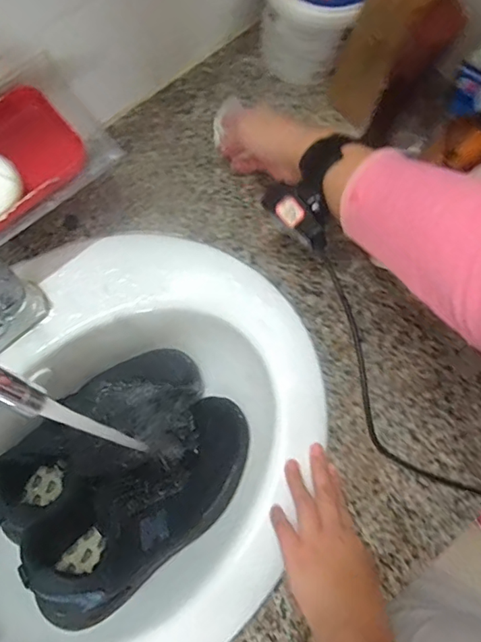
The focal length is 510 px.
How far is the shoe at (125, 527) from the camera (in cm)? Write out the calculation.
Opposite edges: (36, 599), (249, 435)
Actual size across the view ≈ 28.1 cm
Apparent size = sqrt((249 - 36)^2 + (599 - 435)^2) = 269 px
Distance = focal length * actual size / apparent size = 510 * 28.1 / 269 = 53.3 cm
